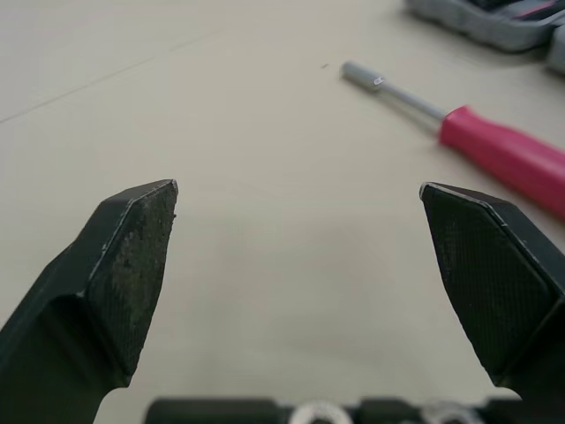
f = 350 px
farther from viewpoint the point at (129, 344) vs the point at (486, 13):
the point at (486, 13)
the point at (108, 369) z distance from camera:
6.4 cm
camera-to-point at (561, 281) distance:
5.5 cm
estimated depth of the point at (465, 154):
18.8 cm
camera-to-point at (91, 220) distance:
6.5 cm
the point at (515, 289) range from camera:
6.1 cm
